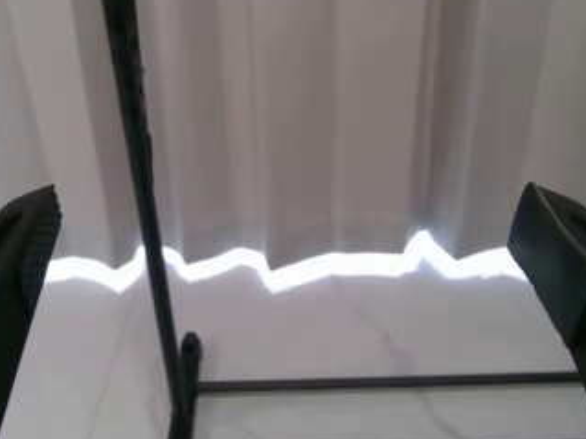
Checking the spot at [394, 432] against the spot at [401, 326], the one with less depth is the spot at [394, 432].
When the spot at [214, 195] and the spot at [87, 401] are compared by distance to the camera, the closer is the spot at [87, 401].
The scene depth at the spot at [103, 186] is 1240 millimeters.
In camera coordinates, the spot at [355, 180] has a depth of 1285 millimeters.
Going straight from the spot at [87, 401] to the spot at [401, 326] covers 607 millimeters.
The spot at [355, 180] and the spot at [103, 186] sit about 533 millimeters from each other.
